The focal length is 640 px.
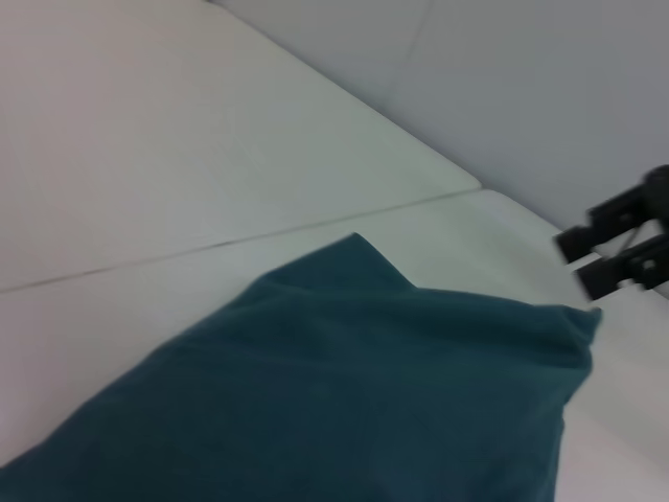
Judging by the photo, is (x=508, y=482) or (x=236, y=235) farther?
(x=236, y=235)

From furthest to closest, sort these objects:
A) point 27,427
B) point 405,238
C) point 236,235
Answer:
point 405,238 → point 236,235 → point 27,427

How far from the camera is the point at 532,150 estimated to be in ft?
2.644

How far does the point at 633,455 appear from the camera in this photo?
446mm

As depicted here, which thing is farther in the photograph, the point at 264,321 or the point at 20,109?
the point at 20,109

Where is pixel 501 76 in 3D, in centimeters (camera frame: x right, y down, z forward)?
(22.1, -22.6, 81.4)

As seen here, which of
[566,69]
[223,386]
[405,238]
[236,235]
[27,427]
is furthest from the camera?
[566,69]

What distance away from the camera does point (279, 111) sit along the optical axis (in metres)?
0.769

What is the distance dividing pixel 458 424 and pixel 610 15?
0.550 m

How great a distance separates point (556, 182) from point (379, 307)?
1.398 feet

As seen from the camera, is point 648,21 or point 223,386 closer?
point 223,386

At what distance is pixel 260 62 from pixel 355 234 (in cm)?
45.1

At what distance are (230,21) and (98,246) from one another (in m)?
0.722

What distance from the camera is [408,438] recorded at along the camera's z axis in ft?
1.210

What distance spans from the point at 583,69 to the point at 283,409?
59.5 centimetres

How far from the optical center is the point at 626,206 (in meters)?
0.510

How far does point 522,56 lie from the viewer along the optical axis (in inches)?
31.22

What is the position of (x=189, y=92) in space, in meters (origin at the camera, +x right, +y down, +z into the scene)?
(-0.152, -0.179, 0.709)

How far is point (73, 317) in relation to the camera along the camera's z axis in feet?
1.167

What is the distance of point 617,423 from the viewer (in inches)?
18.63

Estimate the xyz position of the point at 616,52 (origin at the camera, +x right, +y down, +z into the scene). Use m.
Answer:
(0.326, -0.228, 0.726)

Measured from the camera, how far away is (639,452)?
0.453m

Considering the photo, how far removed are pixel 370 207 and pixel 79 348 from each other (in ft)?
1.167
